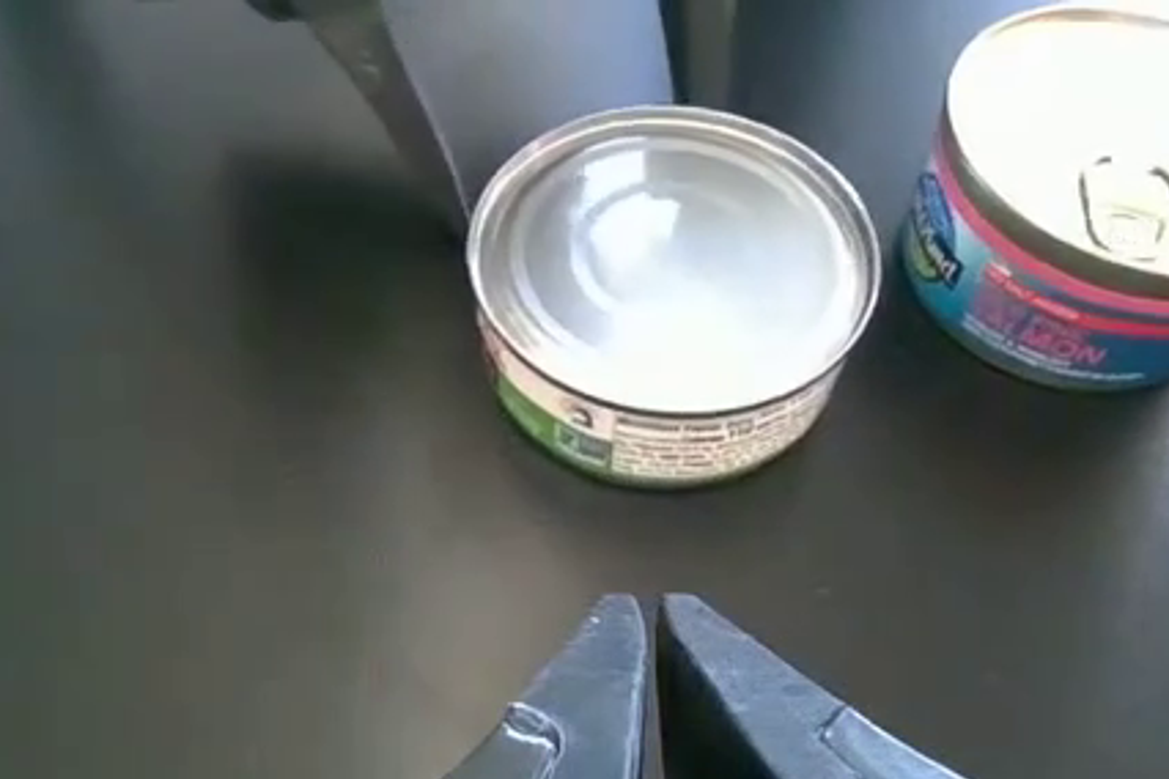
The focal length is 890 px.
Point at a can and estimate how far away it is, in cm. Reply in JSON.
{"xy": [673, 237], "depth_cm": 18.9}
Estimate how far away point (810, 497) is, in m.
0.196
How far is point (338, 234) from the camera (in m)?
0.233
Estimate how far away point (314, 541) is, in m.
0.189
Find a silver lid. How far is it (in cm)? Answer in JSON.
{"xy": [1153, 146], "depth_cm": 19.0}
